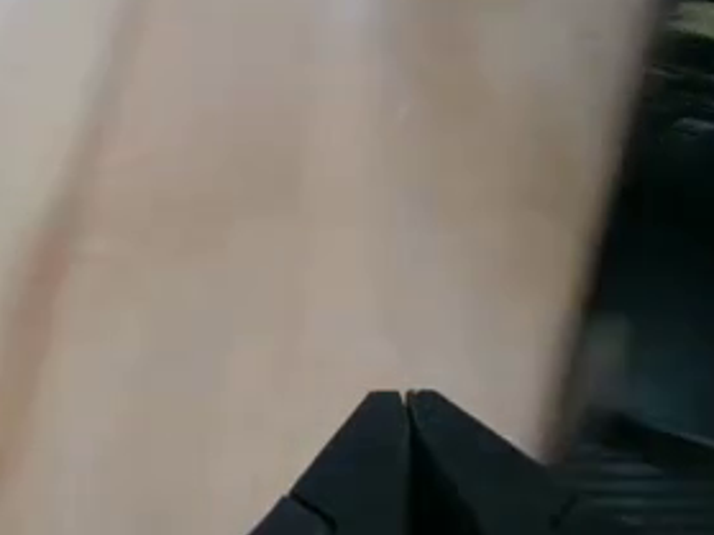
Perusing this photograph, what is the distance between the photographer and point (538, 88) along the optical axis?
0.706ft

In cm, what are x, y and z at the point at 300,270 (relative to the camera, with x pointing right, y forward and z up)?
(-1.1, 16.5, -0.1)

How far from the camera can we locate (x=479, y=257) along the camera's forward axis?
0.171m

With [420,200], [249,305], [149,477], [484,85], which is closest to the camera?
[149,477]

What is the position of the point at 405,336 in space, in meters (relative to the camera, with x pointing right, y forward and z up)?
(0.009, 0.155, -0.013)

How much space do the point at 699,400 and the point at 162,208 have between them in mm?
111

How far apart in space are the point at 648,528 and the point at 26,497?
0.317 feet

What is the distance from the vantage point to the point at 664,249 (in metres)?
0.172

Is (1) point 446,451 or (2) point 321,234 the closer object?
(1) point 446,451

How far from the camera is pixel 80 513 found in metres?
0.126

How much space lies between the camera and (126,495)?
0.422 feet

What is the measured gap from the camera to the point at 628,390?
0.482 feet

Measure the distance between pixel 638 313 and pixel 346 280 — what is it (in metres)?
0.056

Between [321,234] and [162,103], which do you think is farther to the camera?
[162,103]

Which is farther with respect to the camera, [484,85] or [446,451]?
[484,85]

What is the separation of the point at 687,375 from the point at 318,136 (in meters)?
0.096

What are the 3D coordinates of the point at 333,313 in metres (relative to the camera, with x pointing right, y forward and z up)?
(-0.005, 0.158, -0.009)

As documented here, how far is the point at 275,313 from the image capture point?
0.157 metres

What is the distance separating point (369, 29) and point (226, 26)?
0.040 meters

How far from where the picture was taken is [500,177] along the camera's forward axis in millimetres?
189

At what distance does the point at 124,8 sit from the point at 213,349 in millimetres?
126

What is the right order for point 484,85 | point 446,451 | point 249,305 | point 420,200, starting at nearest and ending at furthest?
point 446,451 → point 249,305 → point 420,200 → point 484,85

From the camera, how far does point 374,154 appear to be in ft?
0.630
